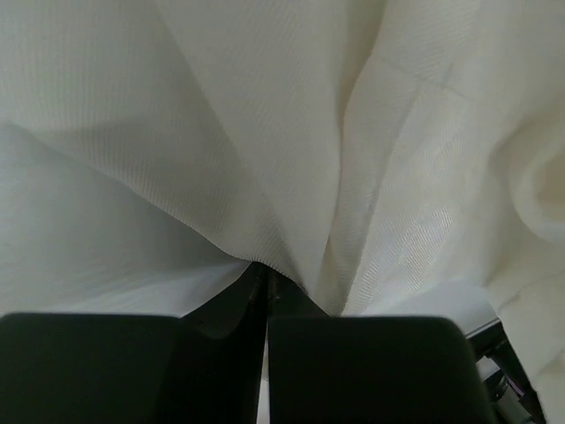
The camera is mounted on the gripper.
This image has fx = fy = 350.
From the camera's point of view, which is nearer: the surface at x=290, y=74 or the surface at x=228, y=220?
the surface at x=290, y=74
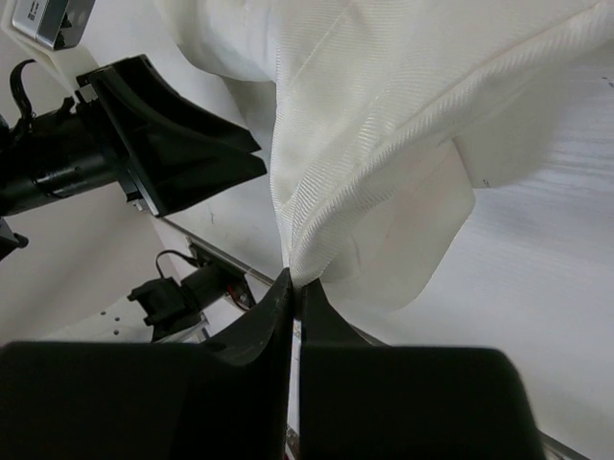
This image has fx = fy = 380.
From the camera's point of view, which is nearer: the surface at x=472, y=284 or the surface at x=28, y=74?
the surface at x=472, y=284
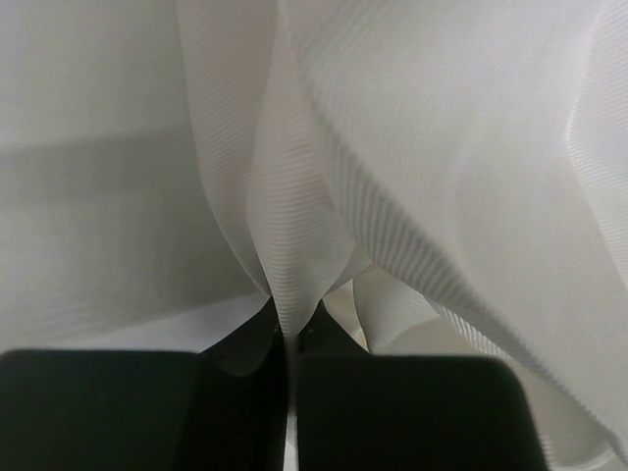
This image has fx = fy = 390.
From the camera's point of view, which is nearer: the surface at x=52, y=49 or the surface at x=579, y=178?
the surface at x=52, y=49
